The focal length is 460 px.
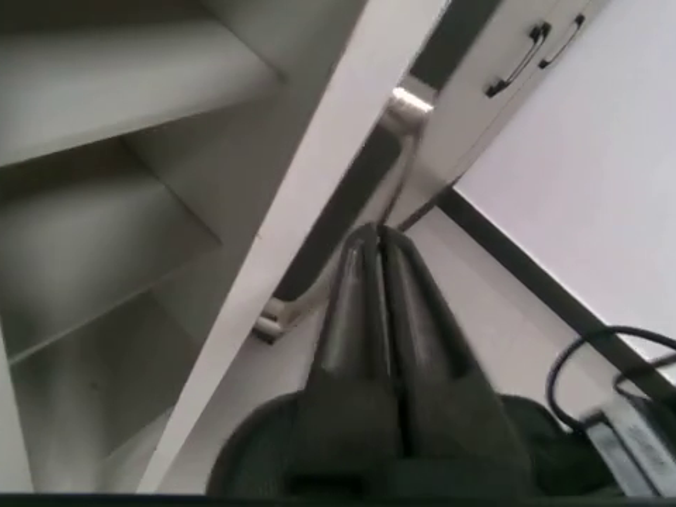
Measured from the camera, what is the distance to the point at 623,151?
1046 millimetres

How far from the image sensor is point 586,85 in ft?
3.444

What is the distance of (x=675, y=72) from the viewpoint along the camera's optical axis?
3.083 ft

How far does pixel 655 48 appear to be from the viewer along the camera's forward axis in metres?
0.946

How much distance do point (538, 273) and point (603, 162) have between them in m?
0.338

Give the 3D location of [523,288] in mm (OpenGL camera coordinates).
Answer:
(520, -97, -1296)

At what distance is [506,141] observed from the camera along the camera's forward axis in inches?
46.51

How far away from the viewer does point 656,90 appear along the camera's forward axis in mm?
971

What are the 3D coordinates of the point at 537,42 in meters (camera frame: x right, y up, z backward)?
(0.318, 0.337, -0.737)

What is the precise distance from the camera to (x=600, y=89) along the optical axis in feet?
3.396

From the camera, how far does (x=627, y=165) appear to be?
3.438 ft

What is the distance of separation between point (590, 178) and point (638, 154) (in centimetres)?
10.9

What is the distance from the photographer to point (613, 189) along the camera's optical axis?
1081mm

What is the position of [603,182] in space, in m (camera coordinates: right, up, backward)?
(0.630, 0.170, -1.092)
